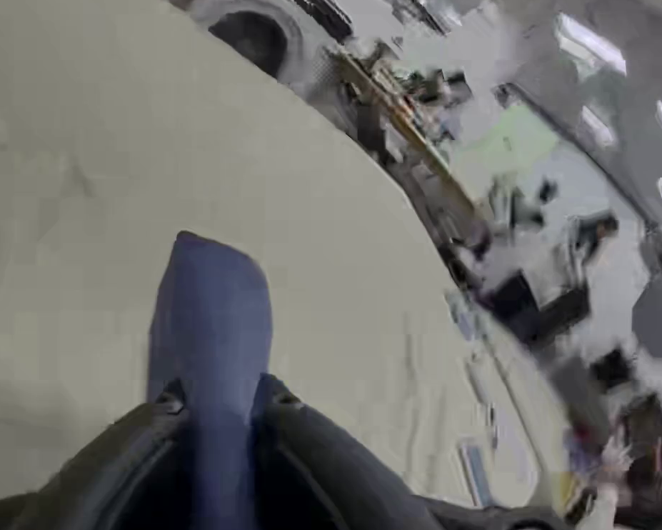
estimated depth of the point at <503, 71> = 655.7 centimetres
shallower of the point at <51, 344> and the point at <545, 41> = the point at <51, 344>
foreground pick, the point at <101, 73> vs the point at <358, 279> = the point at <101, 73>
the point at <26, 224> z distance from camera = 23.2 centimetres
